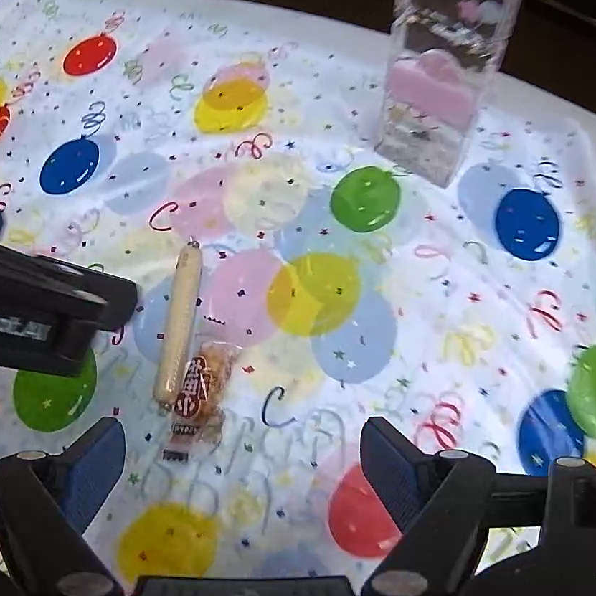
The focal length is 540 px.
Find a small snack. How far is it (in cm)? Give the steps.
Pixel: (199, 415)
Endpoints: (188, 458), (216, 340)
Size in pixels = √((216 - 188)² + (458 - 340)²) = 121 px
Actual size ≈ 5.5 cm
Depth = focal length · actual size / size in pixels = 540 · 5.5 / 121 = 24.5 cm
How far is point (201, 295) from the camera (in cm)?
26.7
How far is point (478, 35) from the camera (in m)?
0.20
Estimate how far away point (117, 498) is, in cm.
22.5
